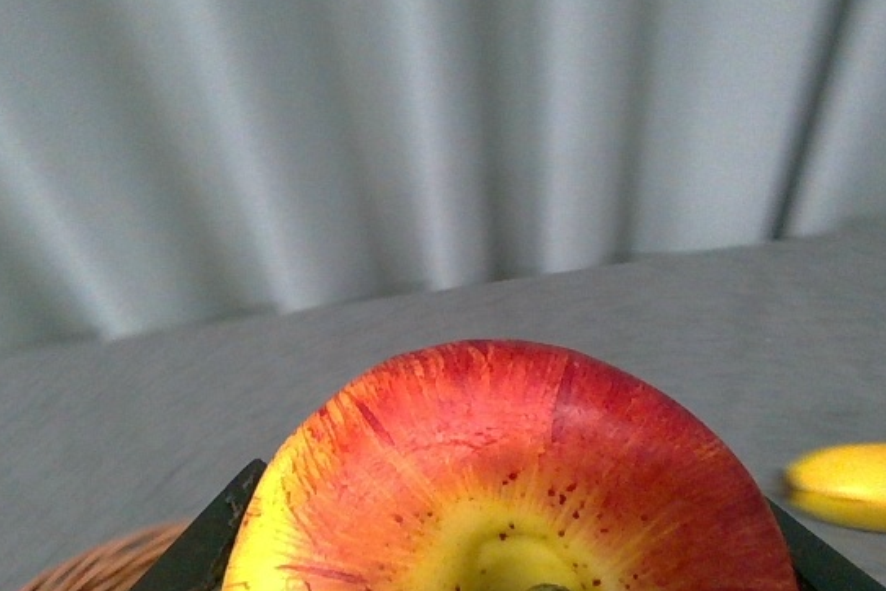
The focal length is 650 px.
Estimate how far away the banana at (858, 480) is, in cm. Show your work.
Actual span ≈ 3.7 cm
Edge pixels: (858, 444), (858, 528)
Span in pixels = 528 - 444 = 84 px
Distance from the camera = focal length · actual span / span in pixels = 650 · 3.7 / 84 = 28.6 cm
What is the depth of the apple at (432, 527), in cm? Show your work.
Actual span ≈ 5.7 cm
Edge pixels: (242, 527), (777, 527)
Span in pixels = 777 - 242 = 535 px
Distance from the camera = focal length · actual span / span in pixels = 650 · 5.7 / 535 = 6.9 cm
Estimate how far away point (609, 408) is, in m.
0.07
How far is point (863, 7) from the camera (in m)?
0.35
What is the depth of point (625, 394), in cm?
7.2
